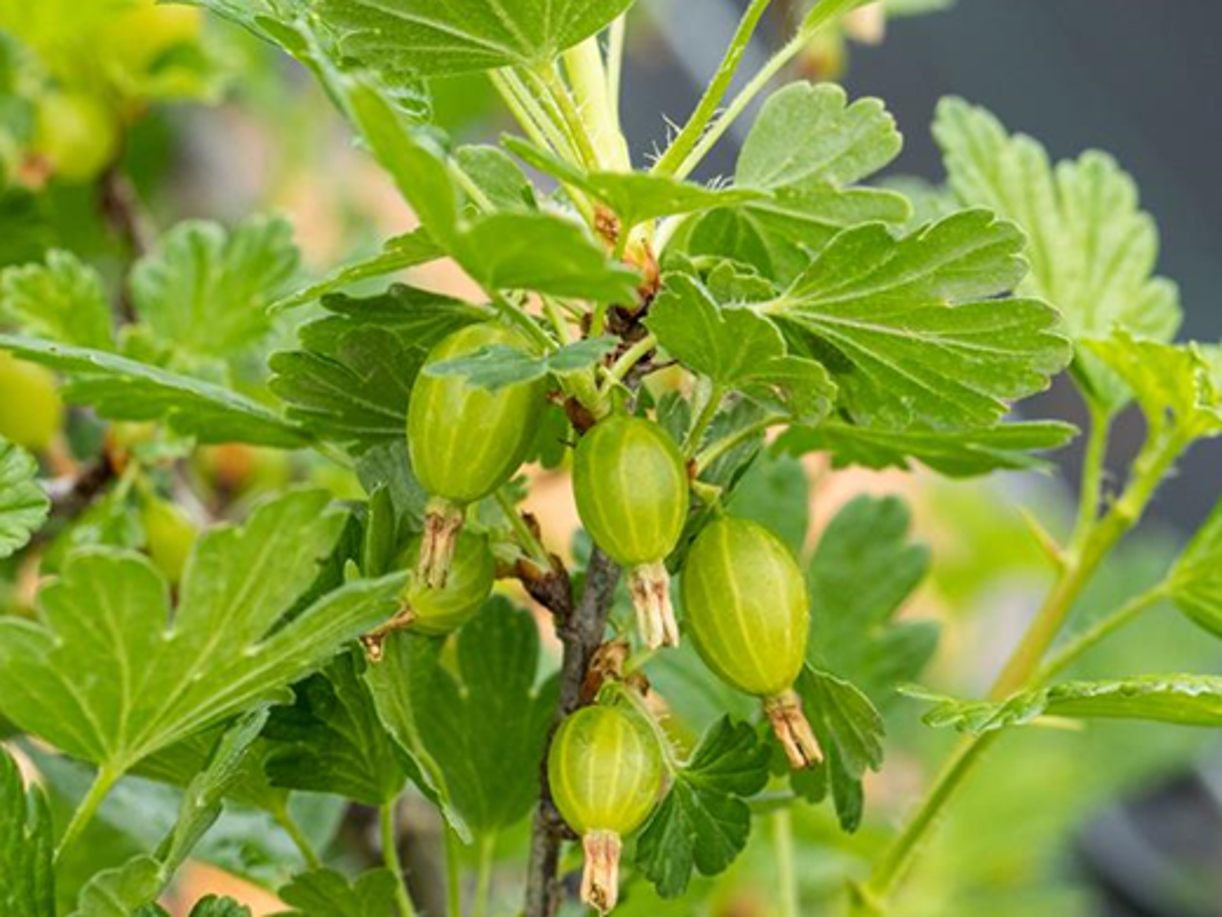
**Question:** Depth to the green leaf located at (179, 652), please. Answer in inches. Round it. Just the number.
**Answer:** 10

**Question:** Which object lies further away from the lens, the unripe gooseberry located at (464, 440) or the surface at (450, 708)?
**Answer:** surface at (450, 708)

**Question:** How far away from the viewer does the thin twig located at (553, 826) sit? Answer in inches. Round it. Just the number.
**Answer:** 11

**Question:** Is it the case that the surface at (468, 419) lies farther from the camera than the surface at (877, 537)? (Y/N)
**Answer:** N.

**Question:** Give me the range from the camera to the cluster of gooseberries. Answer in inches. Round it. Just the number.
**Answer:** 10

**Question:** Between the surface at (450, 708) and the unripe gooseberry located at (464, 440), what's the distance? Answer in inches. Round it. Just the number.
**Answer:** 2

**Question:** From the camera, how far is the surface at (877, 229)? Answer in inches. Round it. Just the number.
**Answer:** 10

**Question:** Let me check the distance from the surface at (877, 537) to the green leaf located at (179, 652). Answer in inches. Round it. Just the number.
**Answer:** 4

